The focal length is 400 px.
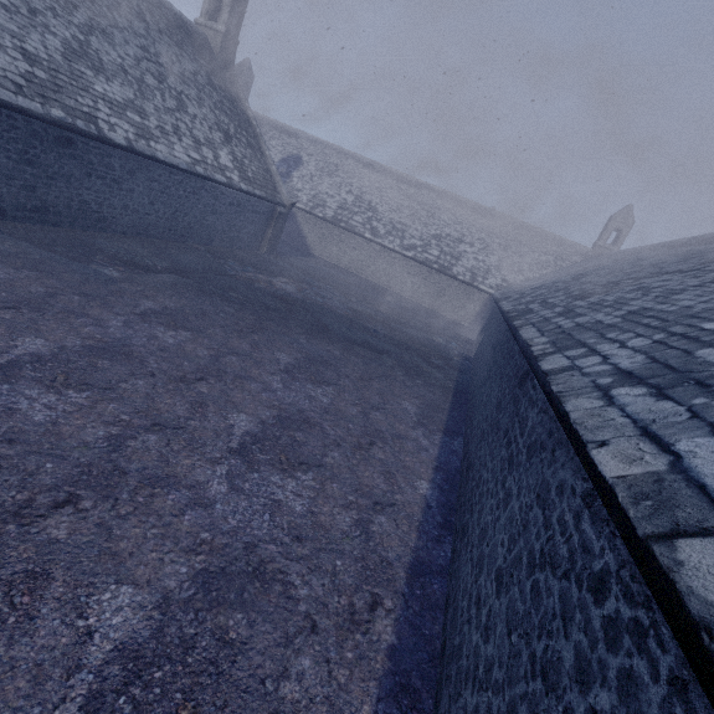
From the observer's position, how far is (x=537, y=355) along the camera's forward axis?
5471 mm

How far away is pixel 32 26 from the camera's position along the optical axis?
10.7 metres

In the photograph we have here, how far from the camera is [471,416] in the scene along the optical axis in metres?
10.1

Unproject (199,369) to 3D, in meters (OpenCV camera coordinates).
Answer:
(-2.94, 0.21, 7.56)

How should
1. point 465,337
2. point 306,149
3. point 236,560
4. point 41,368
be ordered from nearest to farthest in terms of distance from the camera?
point 236,560
point 41,368
point 465,337
point 306,149

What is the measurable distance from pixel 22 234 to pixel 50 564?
33.5ft

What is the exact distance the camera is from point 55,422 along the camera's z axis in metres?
4.99

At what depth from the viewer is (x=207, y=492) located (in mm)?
4931

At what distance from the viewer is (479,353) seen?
644 inches

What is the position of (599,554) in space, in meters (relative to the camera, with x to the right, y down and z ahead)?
(1.42, 1.15, 2.32)

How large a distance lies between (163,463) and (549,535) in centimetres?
437

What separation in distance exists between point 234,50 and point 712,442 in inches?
1065

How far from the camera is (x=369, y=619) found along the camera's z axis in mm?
4227

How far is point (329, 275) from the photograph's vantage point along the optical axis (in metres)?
24.8

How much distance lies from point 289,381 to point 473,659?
6131mm

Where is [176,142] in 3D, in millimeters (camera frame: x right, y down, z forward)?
(-6750, -8116, 14873)

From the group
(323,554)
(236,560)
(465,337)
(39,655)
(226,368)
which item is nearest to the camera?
(39,655)

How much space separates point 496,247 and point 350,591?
30.5 metres

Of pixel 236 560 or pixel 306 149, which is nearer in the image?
pixel 236 560

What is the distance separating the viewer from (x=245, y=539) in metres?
4.52

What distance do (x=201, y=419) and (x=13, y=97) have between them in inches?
383

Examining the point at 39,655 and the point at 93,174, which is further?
the point at 93,174

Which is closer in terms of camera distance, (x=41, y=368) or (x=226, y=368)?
(x=41, y=368)
